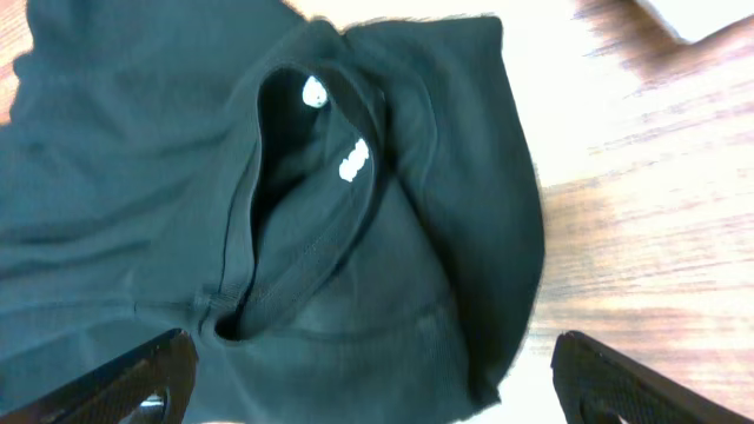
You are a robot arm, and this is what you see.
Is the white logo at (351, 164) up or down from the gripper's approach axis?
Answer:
up
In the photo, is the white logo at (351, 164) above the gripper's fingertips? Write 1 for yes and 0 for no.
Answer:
1
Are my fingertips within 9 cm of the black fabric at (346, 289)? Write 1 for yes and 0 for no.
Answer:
1
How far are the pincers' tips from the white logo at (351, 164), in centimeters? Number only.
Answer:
8.5
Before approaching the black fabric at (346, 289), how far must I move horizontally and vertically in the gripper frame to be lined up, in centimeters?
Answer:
1.1 to the left and 2.4 down
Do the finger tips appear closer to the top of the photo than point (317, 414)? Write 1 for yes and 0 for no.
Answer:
1
